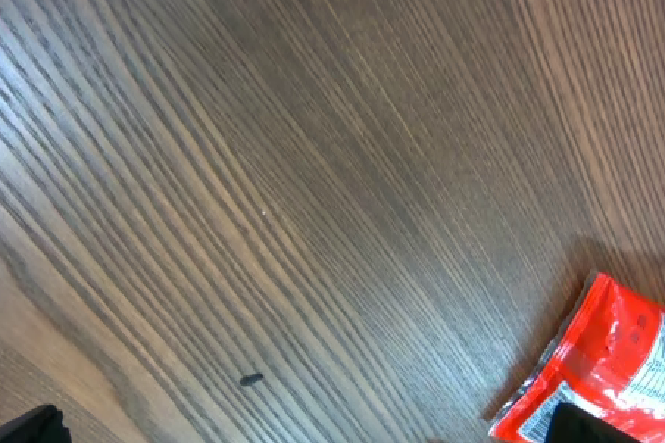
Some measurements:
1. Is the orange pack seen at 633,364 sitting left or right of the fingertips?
right
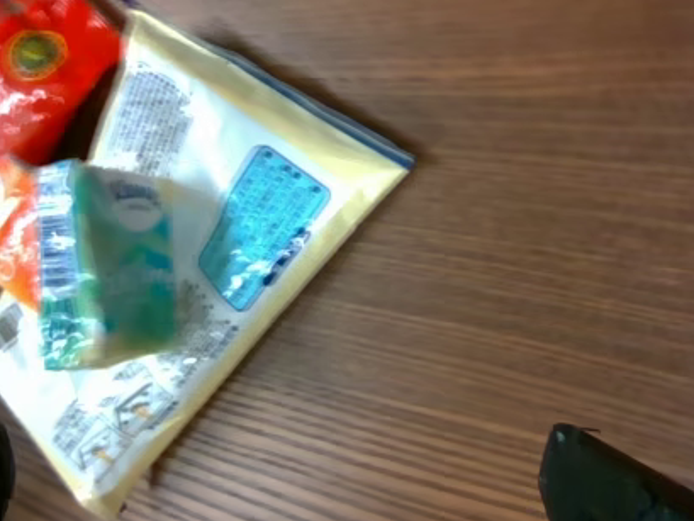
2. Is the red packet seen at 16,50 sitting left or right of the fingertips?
left
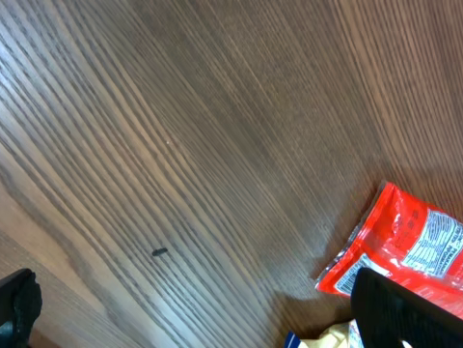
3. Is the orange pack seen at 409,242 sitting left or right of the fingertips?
right
